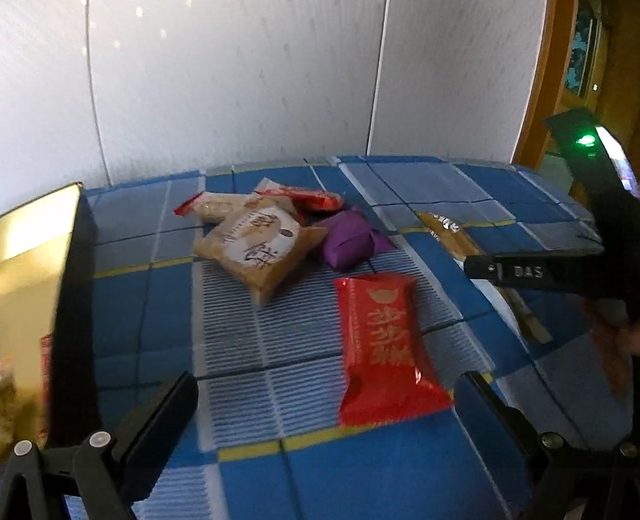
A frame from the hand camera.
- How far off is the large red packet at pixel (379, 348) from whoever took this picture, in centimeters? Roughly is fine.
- about 17 centimeters
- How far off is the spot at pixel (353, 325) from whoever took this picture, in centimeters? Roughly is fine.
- about 19 centimeters
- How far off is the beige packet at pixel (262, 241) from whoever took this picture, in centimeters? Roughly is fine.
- about 22 centimeters
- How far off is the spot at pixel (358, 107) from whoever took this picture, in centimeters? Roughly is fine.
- about 43 centimeters
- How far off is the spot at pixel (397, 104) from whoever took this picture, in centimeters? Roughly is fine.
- about 44 centimeters
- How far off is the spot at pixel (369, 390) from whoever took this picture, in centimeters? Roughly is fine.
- about 15 centimeters
